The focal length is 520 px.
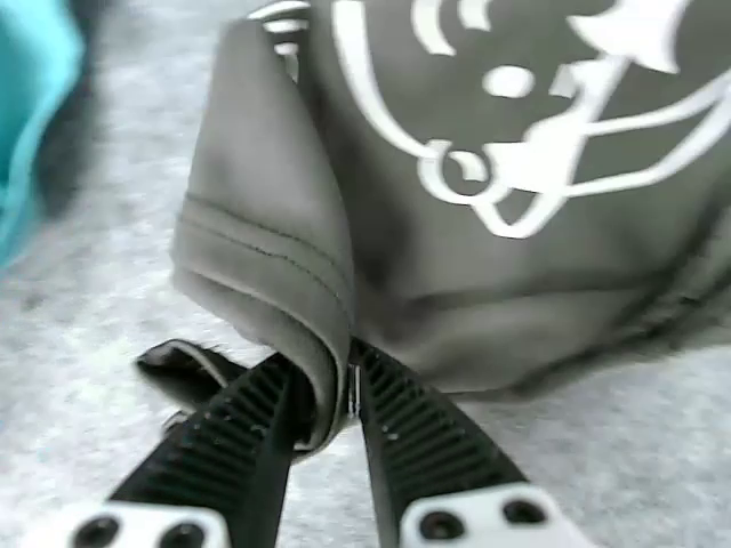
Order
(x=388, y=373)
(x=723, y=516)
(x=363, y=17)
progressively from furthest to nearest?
(x=723, y=516), (x=363, y=17), (x=388, y=373)

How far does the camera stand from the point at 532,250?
17.6cm

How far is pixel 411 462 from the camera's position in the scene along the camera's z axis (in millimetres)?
88

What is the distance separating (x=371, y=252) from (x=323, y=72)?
61 mm

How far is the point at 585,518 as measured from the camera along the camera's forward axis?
239 millimetres

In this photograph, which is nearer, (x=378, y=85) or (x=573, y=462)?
(x=378, y=85)

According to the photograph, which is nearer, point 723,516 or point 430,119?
point 430,119

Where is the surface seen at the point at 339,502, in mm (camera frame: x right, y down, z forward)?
(-5, 104, 231)

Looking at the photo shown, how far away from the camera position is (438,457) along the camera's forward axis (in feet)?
0.290

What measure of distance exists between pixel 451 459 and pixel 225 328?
130mm

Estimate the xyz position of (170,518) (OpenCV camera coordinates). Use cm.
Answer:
(-2.5, 3.5, 7.3)

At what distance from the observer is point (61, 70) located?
166 millimetres

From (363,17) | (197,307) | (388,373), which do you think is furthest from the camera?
(197,307)

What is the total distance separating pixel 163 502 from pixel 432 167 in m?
0.128

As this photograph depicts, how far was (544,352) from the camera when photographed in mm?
184

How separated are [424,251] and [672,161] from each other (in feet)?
0.278

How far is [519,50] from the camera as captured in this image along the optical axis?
0.524 feet

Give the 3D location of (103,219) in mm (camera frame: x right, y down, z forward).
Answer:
(-88, -17, 185)

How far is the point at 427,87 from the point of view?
163mm

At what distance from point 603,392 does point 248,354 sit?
14.5 centimetres

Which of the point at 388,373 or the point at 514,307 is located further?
the point at 514,307

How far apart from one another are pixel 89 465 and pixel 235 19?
18.8 cm

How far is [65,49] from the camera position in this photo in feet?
0.535
